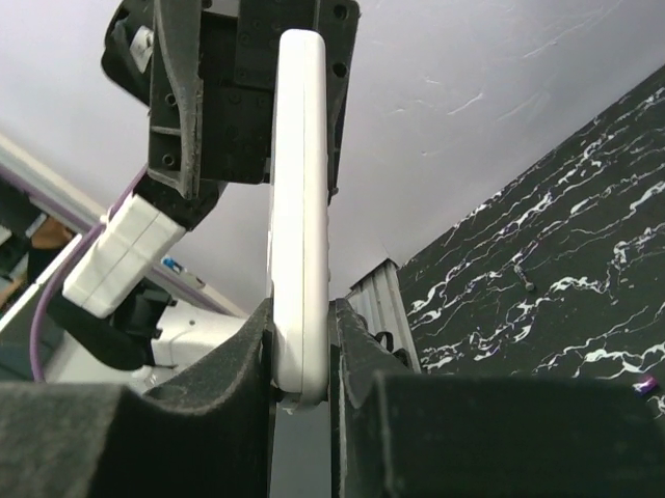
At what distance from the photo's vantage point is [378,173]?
2.436ft

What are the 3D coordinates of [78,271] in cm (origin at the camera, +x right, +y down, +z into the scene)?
(-24.7, 2.2, 43.3)

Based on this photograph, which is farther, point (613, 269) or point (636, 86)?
point (636, 86)

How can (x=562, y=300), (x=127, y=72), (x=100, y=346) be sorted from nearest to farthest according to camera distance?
(x=127, y=72), (x=100, y=346), (x=562, y=300)

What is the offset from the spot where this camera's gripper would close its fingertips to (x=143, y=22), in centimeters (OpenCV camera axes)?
(-11.0, -16.2, 13.2)

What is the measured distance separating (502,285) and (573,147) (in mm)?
255

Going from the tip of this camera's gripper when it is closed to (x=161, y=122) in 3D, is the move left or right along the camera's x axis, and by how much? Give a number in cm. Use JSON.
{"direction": "left", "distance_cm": 7.7}

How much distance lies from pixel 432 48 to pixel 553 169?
10.02 inches

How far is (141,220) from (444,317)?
1.405 ft

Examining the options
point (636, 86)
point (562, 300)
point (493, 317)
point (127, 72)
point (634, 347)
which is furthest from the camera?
point (636, 86)

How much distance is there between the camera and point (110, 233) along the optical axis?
0.400m

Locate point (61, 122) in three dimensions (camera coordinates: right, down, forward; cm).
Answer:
(-41.2, -19.2, 68.0)

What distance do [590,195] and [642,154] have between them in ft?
0.255

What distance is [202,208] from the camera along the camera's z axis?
0.364 metres

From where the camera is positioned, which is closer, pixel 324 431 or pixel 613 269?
pixel 613 269

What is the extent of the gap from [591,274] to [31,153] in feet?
2.663

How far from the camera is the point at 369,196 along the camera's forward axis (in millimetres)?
764

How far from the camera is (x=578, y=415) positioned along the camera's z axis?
0.106 ft

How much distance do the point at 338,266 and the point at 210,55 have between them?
628 millimetres

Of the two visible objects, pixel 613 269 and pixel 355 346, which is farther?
pixel 613 269

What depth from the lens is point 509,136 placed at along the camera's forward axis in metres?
0.717

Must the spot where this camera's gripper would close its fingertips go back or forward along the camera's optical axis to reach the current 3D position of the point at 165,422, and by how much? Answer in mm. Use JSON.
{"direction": "back", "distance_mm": 103}

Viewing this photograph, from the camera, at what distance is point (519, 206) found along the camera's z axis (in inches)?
26.71

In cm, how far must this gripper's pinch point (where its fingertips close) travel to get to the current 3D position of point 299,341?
2.4

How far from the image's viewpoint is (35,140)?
691 millimetres

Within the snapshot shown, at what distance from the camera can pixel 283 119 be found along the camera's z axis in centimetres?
15.0

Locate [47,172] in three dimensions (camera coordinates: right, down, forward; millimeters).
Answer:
(-452, -121, 707)
